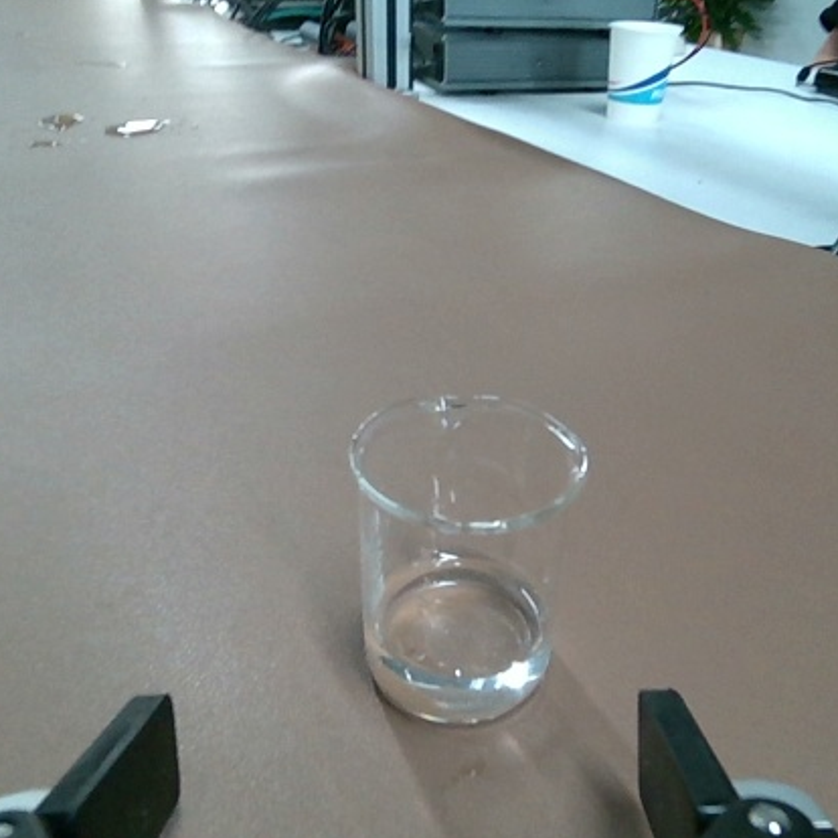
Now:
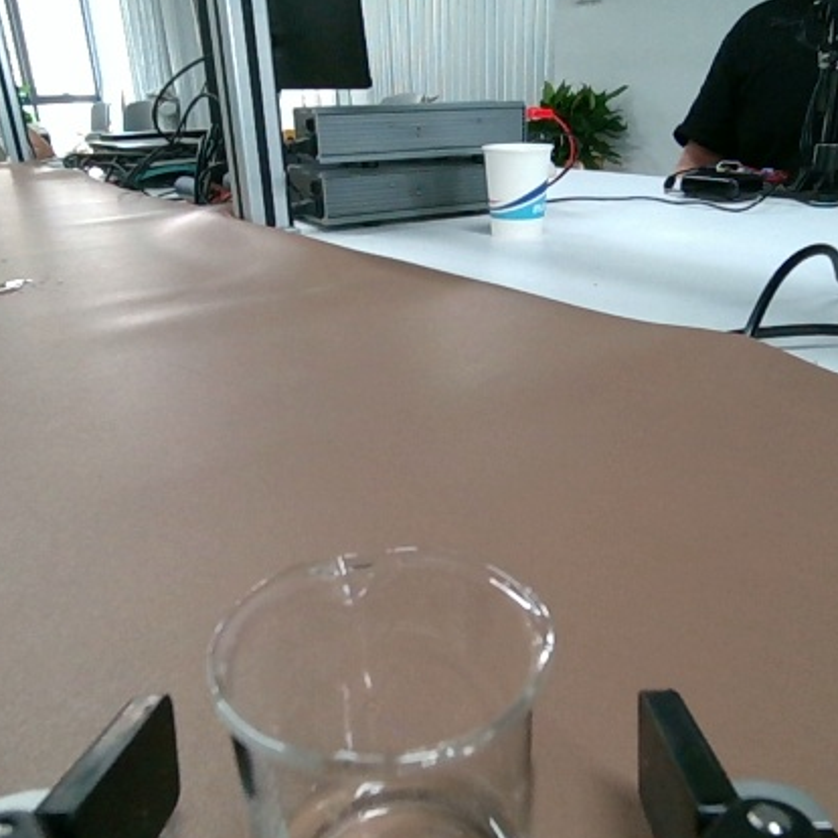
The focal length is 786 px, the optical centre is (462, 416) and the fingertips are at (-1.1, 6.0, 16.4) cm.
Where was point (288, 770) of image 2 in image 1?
[396, 523]
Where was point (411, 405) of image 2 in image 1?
[505, 283]
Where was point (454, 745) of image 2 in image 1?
[508, 522]
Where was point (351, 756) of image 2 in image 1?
[439, 517]
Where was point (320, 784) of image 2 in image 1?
[407, 558]
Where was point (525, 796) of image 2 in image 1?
[552, 583]
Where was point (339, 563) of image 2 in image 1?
[440, 402]
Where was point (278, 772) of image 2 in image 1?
[385, 533]
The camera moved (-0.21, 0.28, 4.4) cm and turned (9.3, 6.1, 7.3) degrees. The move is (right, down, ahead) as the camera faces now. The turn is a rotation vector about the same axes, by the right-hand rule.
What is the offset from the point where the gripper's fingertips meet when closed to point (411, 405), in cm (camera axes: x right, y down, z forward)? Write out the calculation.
Match in image 1: (505, 283)
Lens distortion: small
With the camera's turn undone = (505, 283) rotated by (-9.3, -6.1, -7.3) degrees = (412, 413)
Shift in y = 413 - 405 = 8 px, too small to triangulate
Depth ~ 34.2 cm
Right of the camera = (x - centre x) * depth / focal length = (411 - 462) * 34.2 / 786 = -2.2 cm
Down from the camera = (y - centre y) * depth / focal length = (405 - 416) * 34.2 / 786 = -0.5 cm
Offset = (right, down, depth) - fingertips = (-2.2, -0.5, 34.2) - (-1.1, 6.0, 16.4) = (-1.1, -6.5, 17.8) cm
Between the fingers? no
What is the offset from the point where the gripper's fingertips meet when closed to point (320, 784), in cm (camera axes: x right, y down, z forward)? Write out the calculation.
Match in image 1: (407, 558)
Lens distortion: small
With the camera's turn undone = (407, 558) rotated by (-9.3, -6.1, -7.3) degrees = (346, 709)
Shift in y = 709 - 784 = -75 px
Pixels from centre = 709 - 416 = 293 px
Depth = (focal length * move down - pixels from centre * move ahead) / shift = (786 * 0.28 - 293 * 4.4) / (-75) = (220.08 - 1289.2) / (-75) = -1069.12 / (-75) = 14.3 cm
Right of the camera = (x - centre x) * depth / focal length = (320 - 462) * 14.3 / 786 = -2.6 cm
Down from the camera = (y - centre y) * depth / focal length = (784 - 416) * 14.3 / 786 = 6.7 cm
Offset = (right, down, depth) - fingertips = (-2.6, 6.7, 14.3) - (-1.1, 6.0, 16.4) = (-1.5, 0.7, -2.1) cm
Between the fingers? yes
